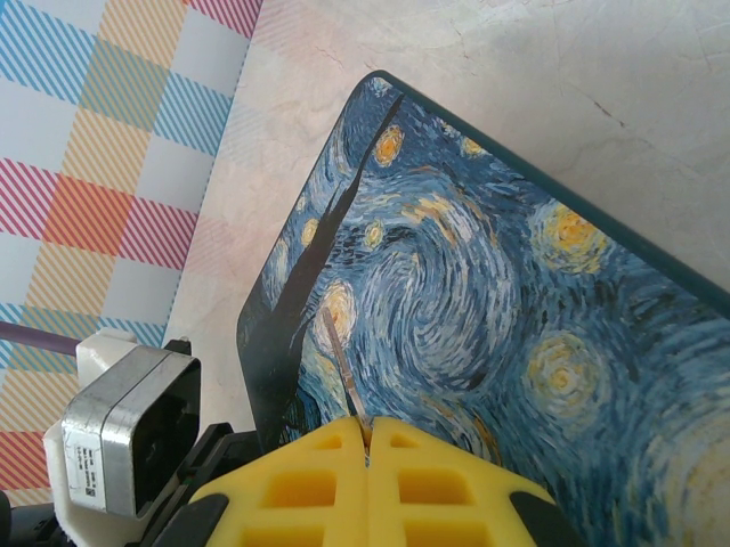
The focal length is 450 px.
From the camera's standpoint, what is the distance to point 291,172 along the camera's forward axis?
0.38 m

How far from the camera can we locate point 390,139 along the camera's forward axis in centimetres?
13.2

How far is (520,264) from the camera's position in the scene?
88 mm

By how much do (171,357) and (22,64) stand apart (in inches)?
21.84

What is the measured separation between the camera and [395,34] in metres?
0.29

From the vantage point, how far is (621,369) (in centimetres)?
7.1

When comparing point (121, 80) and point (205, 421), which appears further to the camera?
point (121, 80)

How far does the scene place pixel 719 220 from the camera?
0.420 ft

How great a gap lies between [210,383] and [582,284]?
406 millimetres

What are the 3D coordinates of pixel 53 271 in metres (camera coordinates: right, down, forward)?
(-0.397, -0.004, 0.574)

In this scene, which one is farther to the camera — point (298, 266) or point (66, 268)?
point (66, 268)

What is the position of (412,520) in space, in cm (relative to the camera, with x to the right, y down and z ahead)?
(0.7, 3.2, 5.8)

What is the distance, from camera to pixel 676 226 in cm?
13.6

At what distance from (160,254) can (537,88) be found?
1.904 ft

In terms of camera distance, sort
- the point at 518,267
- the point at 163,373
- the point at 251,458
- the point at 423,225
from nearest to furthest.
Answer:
1. the point at 518,267
2. the point at 423,225
3. the point at 163,373
4. the point at 251,458

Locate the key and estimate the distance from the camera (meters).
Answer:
(345, 365), 0.130 meters

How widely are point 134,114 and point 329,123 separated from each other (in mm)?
378

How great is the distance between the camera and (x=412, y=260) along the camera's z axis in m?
0.11
